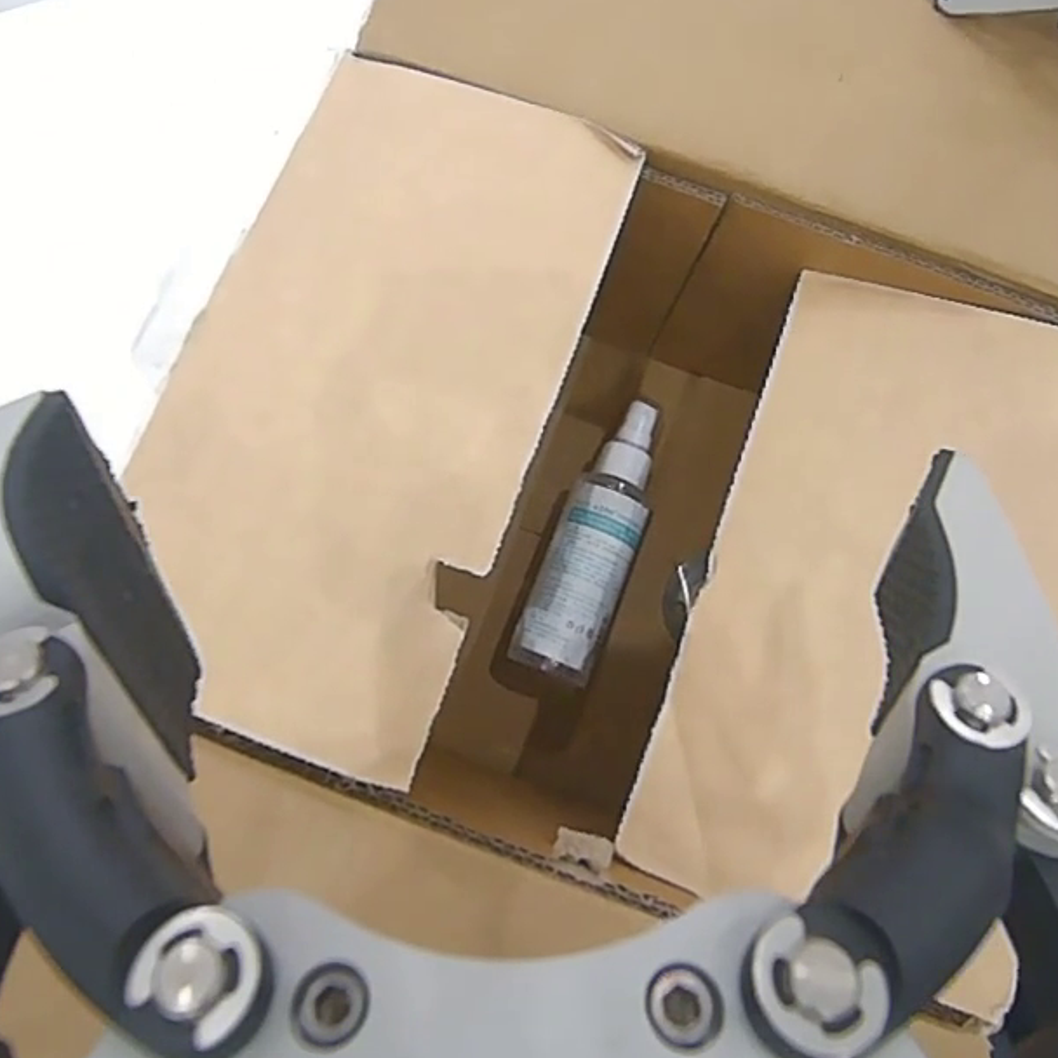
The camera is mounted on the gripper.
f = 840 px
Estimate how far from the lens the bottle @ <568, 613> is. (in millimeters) about 370 millimeters
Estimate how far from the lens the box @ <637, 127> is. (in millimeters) about 300 millimeters
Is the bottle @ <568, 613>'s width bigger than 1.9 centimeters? yes
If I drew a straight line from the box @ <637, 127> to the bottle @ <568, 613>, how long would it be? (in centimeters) about 20.5 centimeters
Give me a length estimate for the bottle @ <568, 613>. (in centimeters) about 13.9 centimeters
